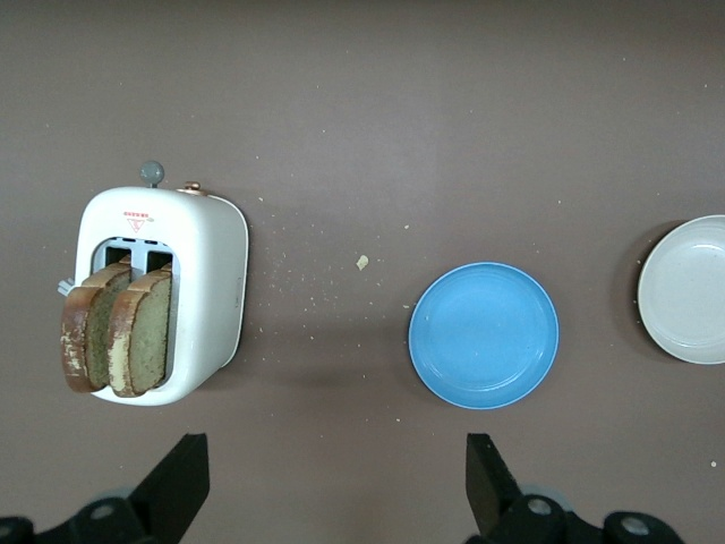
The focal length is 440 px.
(1) Which way should I jog the tool to line it up with the toaster located at <189, 229>, left or right?
[A] left
[B] right
Solution: A
(2) What's the move from fingertips to the slice located at <88, 303>, per gripper axis?
[A] 8.8 inches to the right / 0.9 inches down / 8.0 inches forward
[B] 8.8 inches to the right / 0.9 inches up / 8.0 inches forward
[C] 8.8 inches to the left / 0.9 inches down / 8.0 inches forward
[D] 8.8 inches to the left / 0.9 inches up / 8.0 inches forward
Solution: D
(3) how much further forward from fingertips to the toaster located at <189, 229>
[A] 10.7 inches
[B] 16.5 inches
Solution: A
